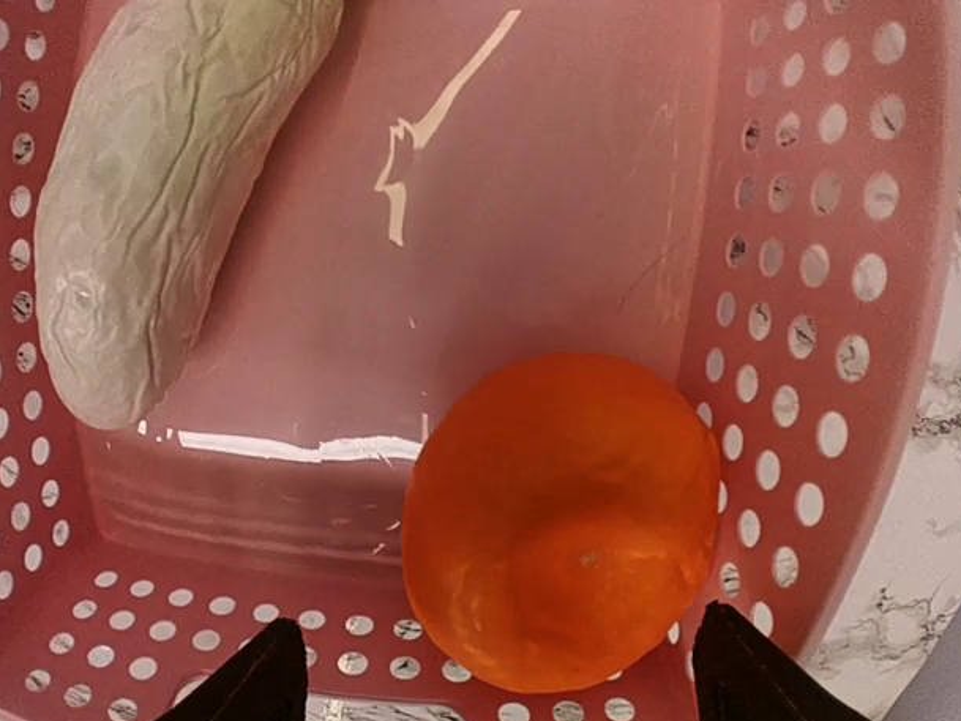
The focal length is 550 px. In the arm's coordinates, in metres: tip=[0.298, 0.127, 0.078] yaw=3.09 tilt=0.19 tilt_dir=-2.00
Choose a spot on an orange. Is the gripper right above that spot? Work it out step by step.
Orange: at (560, 524)
Spot straight below the gripper: (490, 609)
Offset right in the picture ≈ 0.014 m
Offset up in the picture ≈ 0.019 m
Picture right, in the arm's axes = (cos(yaw), sin(yaw)) = (cos(3.09), sin(3.09)) = (-0.999, 0.052)
Picture up, in the arm's axes = (-sin(yaw), cos(yaw)) = (-0.052, -0.999)
Move = offset right × picture right + offset up × picture up = 0.014 × (-0.999, 0.052) + 0.019 × (-0.052, -0.999) = (-0.015, -0.018) m
New position = tip + move = (0.298, 0.127) + (-0.015, -0.018) = (0.283, 0.109) m
Length of the move = √((-0.015)² + (-0.018)²) = 0.023 m
Lined up (within 0.02 m)? 0.023 ≥ 0.02, so no
